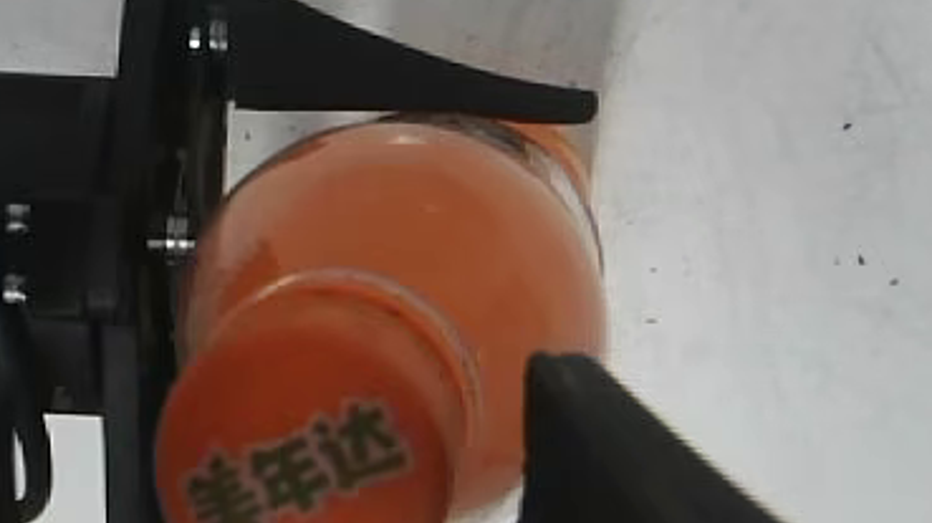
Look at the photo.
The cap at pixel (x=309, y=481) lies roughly 1.1 cm from the fingertips.
